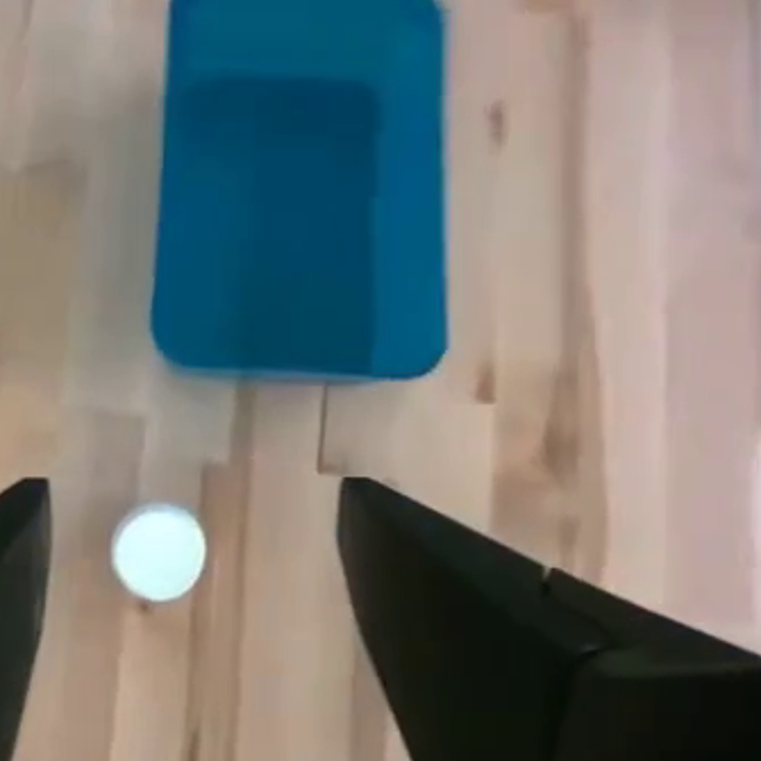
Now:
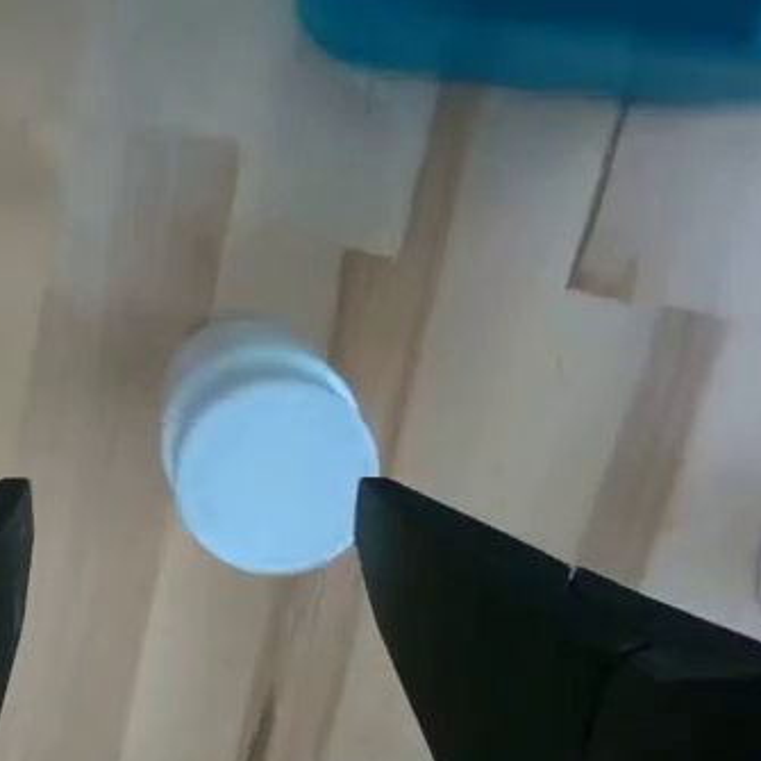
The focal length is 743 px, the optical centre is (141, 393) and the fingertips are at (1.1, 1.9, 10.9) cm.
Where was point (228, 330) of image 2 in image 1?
[145, 506]
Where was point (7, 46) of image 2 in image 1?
[28, 376]
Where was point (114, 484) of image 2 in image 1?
[92, 597]
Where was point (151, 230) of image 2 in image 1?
[103, 461]
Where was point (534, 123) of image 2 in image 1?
[285, 397]
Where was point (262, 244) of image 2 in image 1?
[161, 463]
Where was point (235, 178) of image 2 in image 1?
[143, 433]
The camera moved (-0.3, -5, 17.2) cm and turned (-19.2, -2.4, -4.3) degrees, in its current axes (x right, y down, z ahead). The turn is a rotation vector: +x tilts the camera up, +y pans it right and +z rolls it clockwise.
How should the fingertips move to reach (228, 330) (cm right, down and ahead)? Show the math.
Same point in image 1: (145, 506)
Lens distortion: small
With the camera's turn undone = (145, 506) rotated by (19.2, 2.4, 4.3) degrees = (177, 256)
Shift in y = 256 - 330 = -74 px
Pixels from centre = 256 - 393 = -137 px
Depth = (focal length * move down - pixels from centre * move ahead) / shift = (743 * (-5) - (-137) * 17.2) / (-74) = (-3715 - (-2356.4)) / (-74) = -1358.6 / (-74) = 18.4 cm
Right of the camera = (x - centre x) * depth / focal length = (228 - 141) * 18.4 / 743 = 2.2 cm
Down from the camera = (y - centre y) * depth / focal length = (330 - 393) * 18.4 / 743 = -1.6 cm
Offset = (right, down, depth) - fingertips = (2.2, -1.6, 18.4) - (1.1, 1.9, 10.9) = (1.1, -3.5, 7.5) cm
If I closed now, would that point be between the fingertips? no
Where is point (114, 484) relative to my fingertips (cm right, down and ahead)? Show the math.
Same point in image 1: (92, 597)
Lens distortion: small
With the camera's turn undone = (92, 597) rotated by (19.2, 2.4, 4.3) degrees = (119, 340)
Shift in y = 340 - 484 = -144 px
Pixels from centre = 340 - 393 = -53 px
Depth = (focal length * move down - pixels from centre * move ahead) / shift = (743 * (-5) - (-53) * 17.2) / (-144) = (-3715 - (-911.6)) / (-144) = -2803.4 / (-144) = 19.5 cm
Right of the camera = (x - centre x) * depth / focal length = (114 - 141) * 19.5 / 743 = -0.7 cm
Down from the camera = (y - centre y) * depth / focal length = (484 - 393) * 19.5 / 743 = 2.4 cm
Offset = (right, down, depth) - fingertips = (-0.7, 2.4, 19.5) - (1.1, 1.9, 10.9) = (-1.8, 0.5, 8.6) cm
If I closed now, would that point be between the fingertips? no
